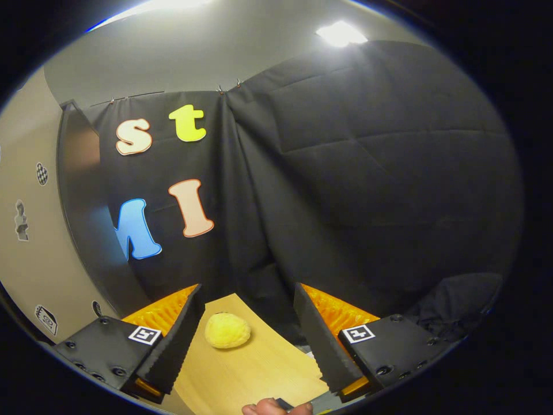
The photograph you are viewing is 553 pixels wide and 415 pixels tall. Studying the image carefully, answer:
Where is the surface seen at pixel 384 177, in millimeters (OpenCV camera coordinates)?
(407, -127, 592)

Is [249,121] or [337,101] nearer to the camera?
[337,101]

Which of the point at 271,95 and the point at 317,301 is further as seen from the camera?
the point at 271,95

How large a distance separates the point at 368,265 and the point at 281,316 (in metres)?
0.587

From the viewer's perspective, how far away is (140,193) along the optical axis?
25.19 inches

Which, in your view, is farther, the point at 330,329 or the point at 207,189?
the point at 207,189

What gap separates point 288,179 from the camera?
2.587ft

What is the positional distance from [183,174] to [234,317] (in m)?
0.739

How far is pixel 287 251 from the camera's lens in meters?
0.808

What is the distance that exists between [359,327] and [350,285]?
2.690 ft

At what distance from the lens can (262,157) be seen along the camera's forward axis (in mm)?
819

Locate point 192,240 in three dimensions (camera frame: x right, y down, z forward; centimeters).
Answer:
(-38.3, 17.5, 76.8)

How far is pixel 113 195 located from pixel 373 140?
1.087 meters

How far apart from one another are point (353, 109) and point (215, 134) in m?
0.698

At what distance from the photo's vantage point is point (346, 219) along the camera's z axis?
0.704 metres

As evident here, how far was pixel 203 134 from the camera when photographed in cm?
83.9

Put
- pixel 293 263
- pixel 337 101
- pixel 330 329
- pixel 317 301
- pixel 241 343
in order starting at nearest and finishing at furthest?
1. pixel 330 329
2. pixel 317 301
3. pixel 241 343
4. pixel 337 101
5. pixel 293 263

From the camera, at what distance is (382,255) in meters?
0.661

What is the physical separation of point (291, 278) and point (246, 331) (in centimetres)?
38.6

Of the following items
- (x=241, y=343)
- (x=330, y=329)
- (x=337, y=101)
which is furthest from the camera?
(x=337, y=101)

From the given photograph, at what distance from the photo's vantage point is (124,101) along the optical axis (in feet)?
1.807

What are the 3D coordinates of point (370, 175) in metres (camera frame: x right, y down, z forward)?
(0.355, -0.135, 0.617)

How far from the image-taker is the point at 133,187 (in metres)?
0.620
